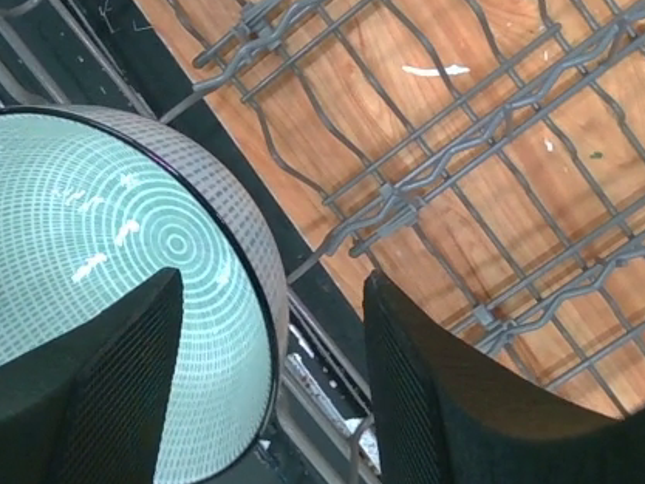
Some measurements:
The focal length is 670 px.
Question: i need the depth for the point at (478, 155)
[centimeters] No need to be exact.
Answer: 35 cm

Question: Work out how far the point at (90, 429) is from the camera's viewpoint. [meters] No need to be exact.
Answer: 0.09 m

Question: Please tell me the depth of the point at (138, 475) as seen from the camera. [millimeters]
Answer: 112 mm

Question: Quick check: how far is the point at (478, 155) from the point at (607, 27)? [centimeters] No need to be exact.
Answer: 9 cm

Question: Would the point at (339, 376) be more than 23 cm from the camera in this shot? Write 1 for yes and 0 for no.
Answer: 1

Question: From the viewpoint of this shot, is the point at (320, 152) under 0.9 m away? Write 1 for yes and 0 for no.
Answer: 1

